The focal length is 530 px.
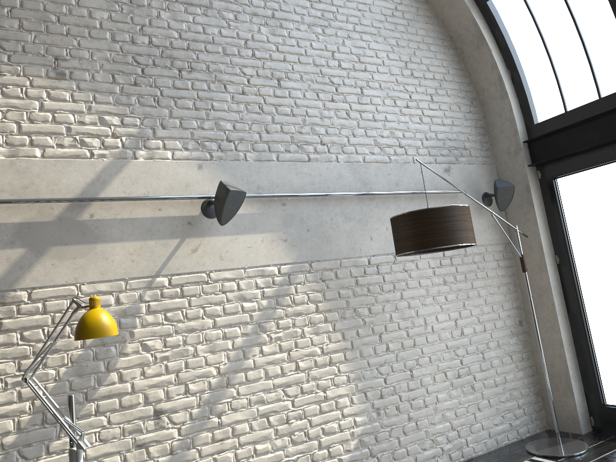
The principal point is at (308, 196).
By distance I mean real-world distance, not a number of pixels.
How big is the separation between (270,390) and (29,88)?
8.27 ft

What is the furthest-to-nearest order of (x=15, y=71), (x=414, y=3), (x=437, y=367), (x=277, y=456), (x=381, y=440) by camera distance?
(x=414, y=3) > (x=437, y=367) > (x=381, y=440) > (x=277, y=456) > (x=15, y=71)

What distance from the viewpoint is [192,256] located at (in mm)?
3600

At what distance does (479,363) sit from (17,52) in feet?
14.1

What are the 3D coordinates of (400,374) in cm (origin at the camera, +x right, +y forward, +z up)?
(73, 421, -141)

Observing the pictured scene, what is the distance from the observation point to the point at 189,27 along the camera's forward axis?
3.99m

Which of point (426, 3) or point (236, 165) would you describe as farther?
point (426, 3)

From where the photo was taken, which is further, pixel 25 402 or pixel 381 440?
pixel 381 440

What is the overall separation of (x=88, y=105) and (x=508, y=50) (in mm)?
3848

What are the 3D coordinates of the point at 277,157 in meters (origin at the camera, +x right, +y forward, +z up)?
(-0.24, 4.11, 0.30)

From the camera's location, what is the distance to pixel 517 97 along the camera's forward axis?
17.0 ft

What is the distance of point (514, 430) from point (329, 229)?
2.48m

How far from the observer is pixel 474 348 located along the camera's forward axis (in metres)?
4.65

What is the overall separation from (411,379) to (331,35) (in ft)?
9.73

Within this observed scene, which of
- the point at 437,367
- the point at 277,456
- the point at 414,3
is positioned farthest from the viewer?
the point at 414,3

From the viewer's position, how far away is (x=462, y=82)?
17.6ft

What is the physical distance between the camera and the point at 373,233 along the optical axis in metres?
4.39

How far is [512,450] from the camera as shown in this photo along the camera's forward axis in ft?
14.5

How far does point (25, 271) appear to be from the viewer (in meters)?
3.10

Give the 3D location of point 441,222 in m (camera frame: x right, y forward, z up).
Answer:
(0.88, 3.48, -0.17)

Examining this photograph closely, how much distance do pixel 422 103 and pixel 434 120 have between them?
19 cm

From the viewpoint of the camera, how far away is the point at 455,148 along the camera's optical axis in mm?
5101
